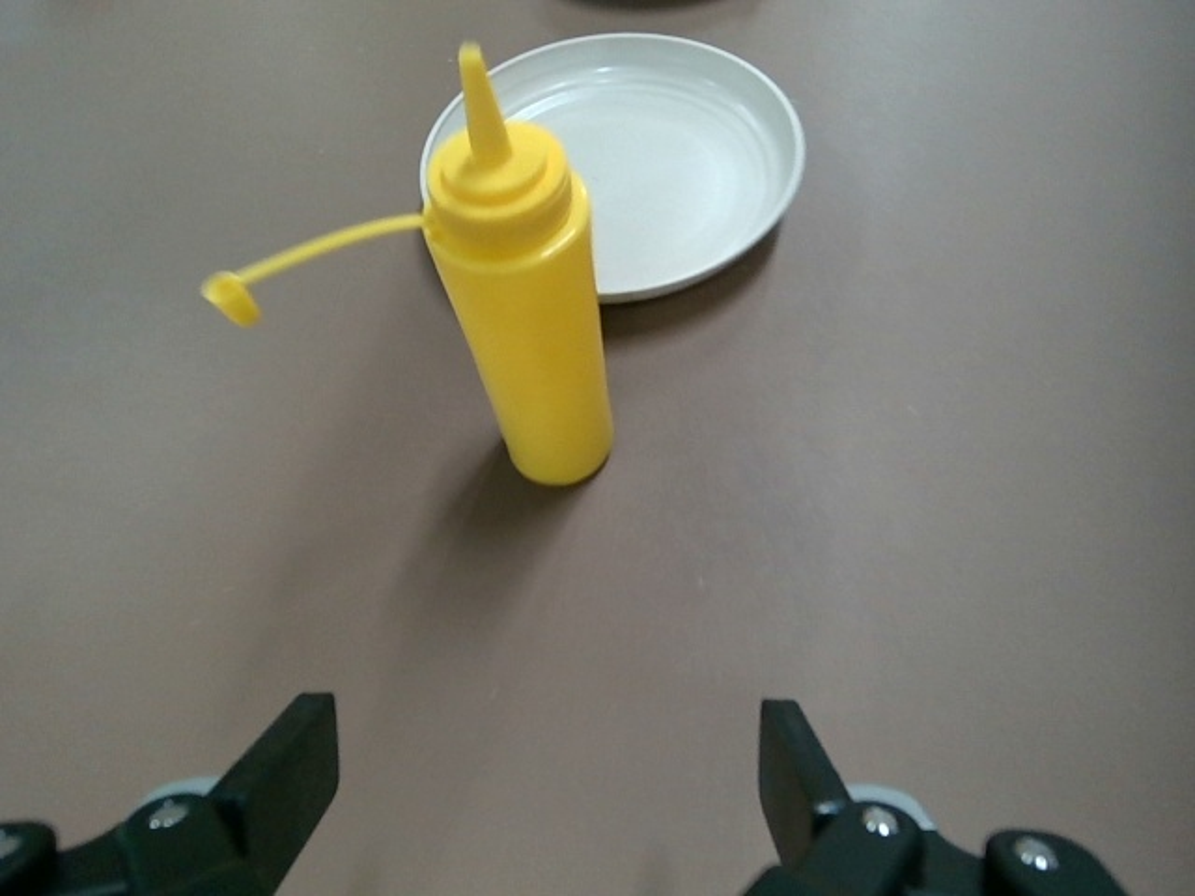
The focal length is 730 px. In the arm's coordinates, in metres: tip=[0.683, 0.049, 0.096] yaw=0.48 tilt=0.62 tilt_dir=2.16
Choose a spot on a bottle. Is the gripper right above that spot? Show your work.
Bottle: pixel (508, 234)
Spot straight below the gripper: (596, 761)
Error right in the picture ~ -0.009 m
Error up in the picture ~ 0.113 m
Picture right, in the arm's axes = (cos(yaw), sin(yaw)) = (cos(0.48), sin(0.48)) = (0.887, 0.462)
Picture up, in the arm's axes = (-sin(yaw), cos(yaw)) = (-0.462, 0.887)
Move = error right * picture right + error up * picture up = -0.009 * (0.887, 0.462) + 0.113 * (-0.462, 0.887) = (-0.060, 0.096) m
Target = tip + move = (0.683, 0.049) + (-0.060, 0.096) = (0.623, 0.145) m
Distance to move = sqrt((-0.060)**2 + 0.096**2) = 0.113 m
Lined up (within 0.02 m)? 0.113 >= 0.02, so no
